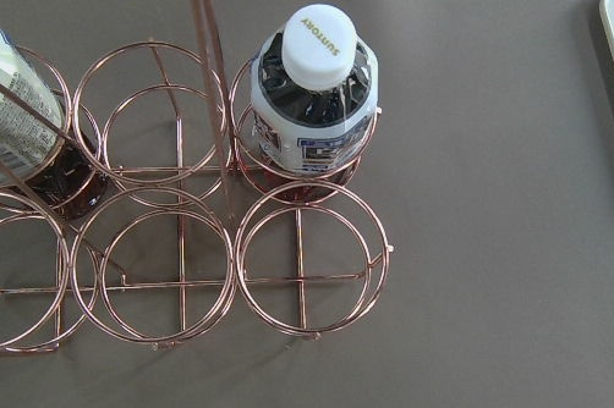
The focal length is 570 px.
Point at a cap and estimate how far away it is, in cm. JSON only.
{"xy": [319, 33], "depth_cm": 22.9}
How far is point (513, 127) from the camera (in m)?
0.463
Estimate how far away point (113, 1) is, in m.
0.454
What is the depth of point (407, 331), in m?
0.427
